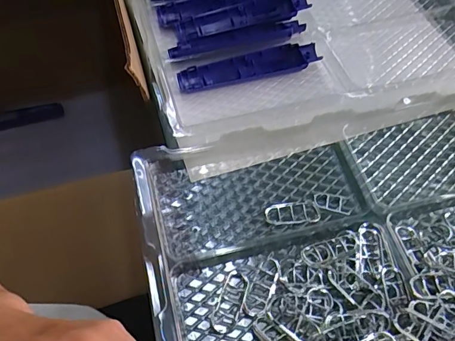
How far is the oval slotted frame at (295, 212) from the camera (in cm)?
39.6
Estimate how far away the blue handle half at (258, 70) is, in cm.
48.3
